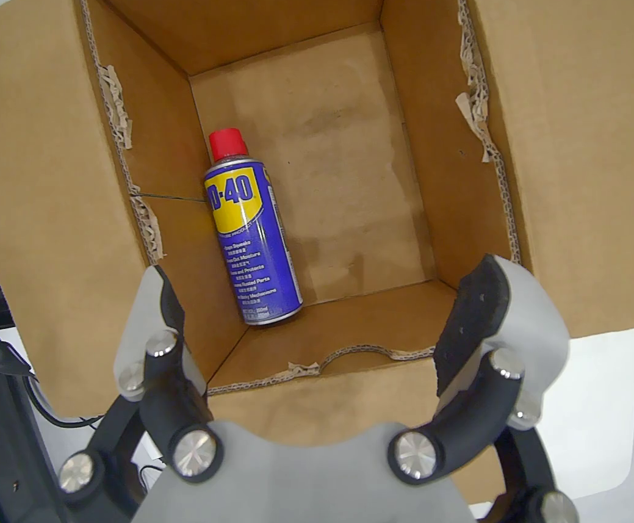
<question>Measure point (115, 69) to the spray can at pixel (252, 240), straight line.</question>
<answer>161 millimetres</answer>
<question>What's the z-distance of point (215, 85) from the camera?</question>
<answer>311 millimetres</answer>
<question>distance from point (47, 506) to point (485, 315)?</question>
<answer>1547 millimetres</answer>
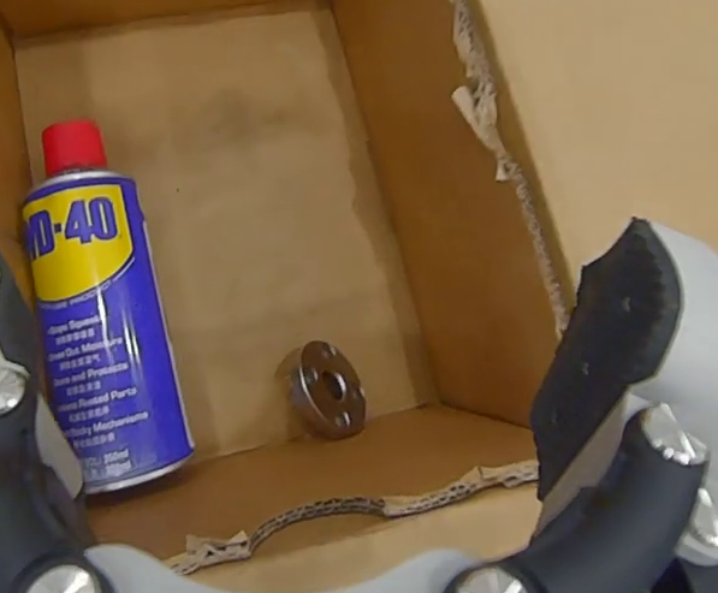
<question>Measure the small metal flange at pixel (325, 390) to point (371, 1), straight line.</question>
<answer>224 millimetres</answer>
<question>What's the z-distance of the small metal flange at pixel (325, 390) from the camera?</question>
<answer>334 millimetres</answer>
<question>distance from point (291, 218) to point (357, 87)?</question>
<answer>99 millimetres</answer>
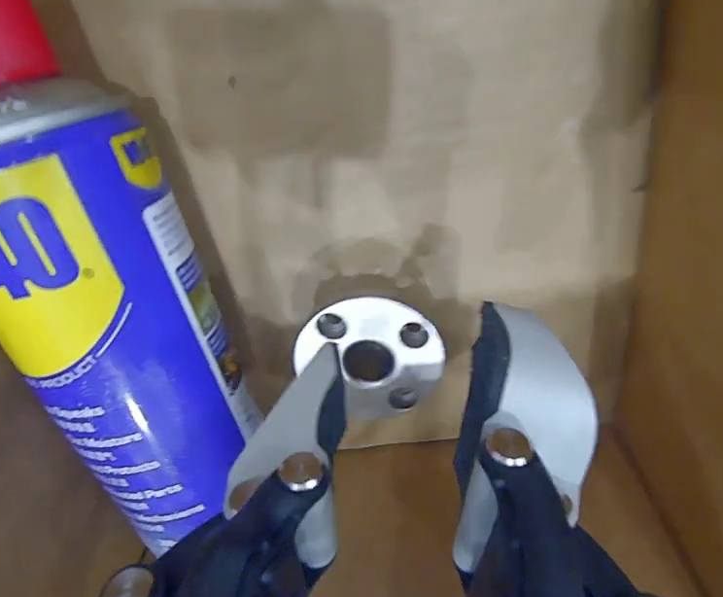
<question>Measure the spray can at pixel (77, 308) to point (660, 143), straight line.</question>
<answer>179 millimetres</answer>
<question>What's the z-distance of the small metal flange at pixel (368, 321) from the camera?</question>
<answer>174 millimetres</answer>
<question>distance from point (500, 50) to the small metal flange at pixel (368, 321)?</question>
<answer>97 millimetres</answer>
